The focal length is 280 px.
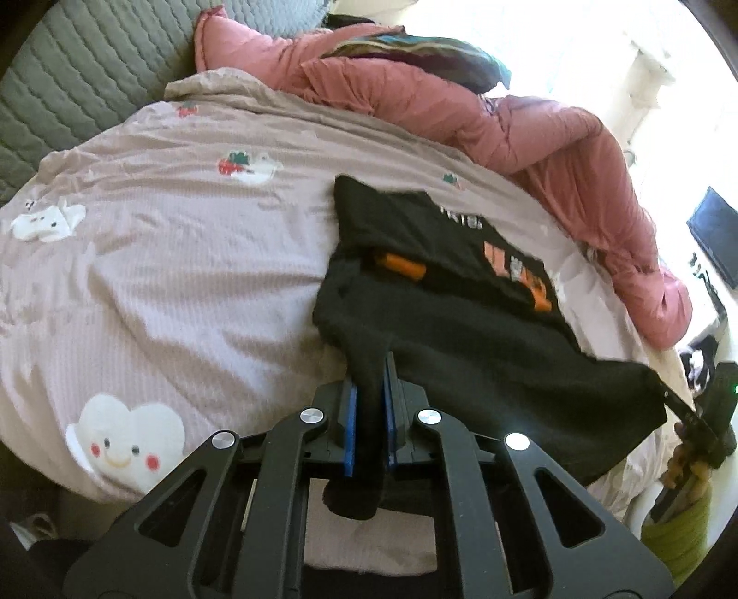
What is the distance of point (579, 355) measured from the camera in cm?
33.8

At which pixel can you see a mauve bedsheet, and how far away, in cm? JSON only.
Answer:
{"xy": [161, 257], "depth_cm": 20.6}

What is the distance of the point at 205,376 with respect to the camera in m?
0.152

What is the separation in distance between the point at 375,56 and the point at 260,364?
748mm

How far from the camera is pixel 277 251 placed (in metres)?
0.272

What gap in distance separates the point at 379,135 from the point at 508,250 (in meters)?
0.377

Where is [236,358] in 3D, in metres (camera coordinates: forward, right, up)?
(0.172, -0.088, -0.043)

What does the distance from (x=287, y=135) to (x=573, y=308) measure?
2.077 ft

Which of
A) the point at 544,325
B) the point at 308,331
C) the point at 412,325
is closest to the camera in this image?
the point at 308,331

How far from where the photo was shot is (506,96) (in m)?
0.577

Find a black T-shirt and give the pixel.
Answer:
[461, 322]

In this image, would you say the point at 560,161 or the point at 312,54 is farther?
the point at 560,161

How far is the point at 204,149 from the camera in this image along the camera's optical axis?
32.9 cm

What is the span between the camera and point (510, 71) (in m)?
0.563

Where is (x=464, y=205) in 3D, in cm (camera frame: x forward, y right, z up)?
(51.0, 18.4, 17.1)

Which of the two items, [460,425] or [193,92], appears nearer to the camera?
[460,425]

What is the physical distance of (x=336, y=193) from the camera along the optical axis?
1.198 feet

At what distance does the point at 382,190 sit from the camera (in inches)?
17.00

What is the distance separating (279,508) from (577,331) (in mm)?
528
